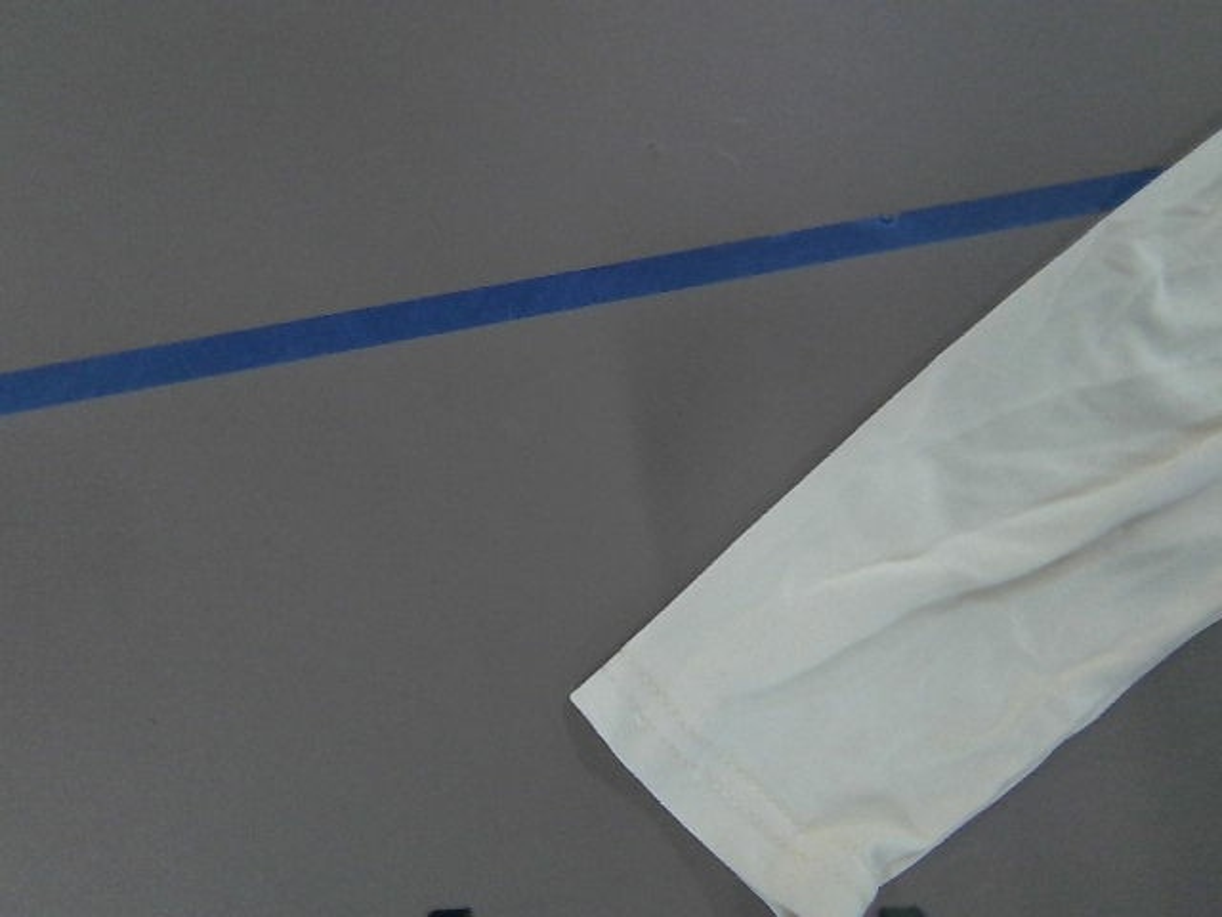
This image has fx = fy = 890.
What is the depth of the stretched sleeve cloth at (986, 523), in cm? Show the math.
Actual size ≈ 10.4 cm
Edges: (885, 405), (1125, 687)
Size in pixels = √((1125 - 885)² + (687 - 405)²) = 370 px
Distance = focal length × actual size / size in pixels = 890 × 10.4 / 370 = 25.0 cm
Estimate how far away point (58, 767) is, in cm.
21.4
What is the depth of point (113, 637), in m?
0.216
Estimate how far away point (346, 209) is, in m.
0.224
